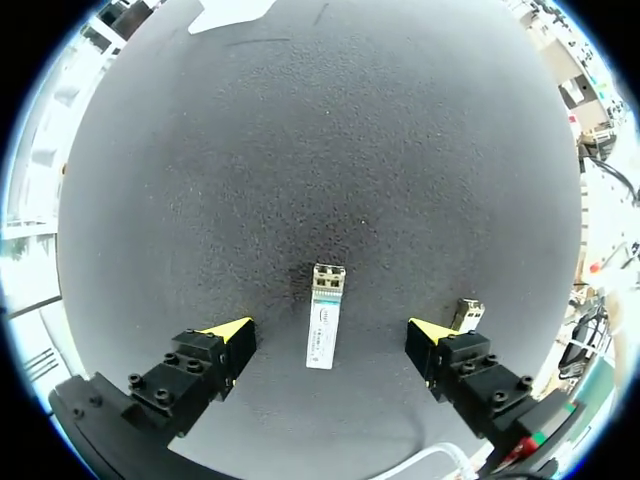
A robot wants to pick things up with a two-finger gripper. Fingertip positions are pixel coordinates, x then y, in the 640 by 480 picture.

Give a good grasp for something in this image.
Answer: [[288, 318], [358, 323]]

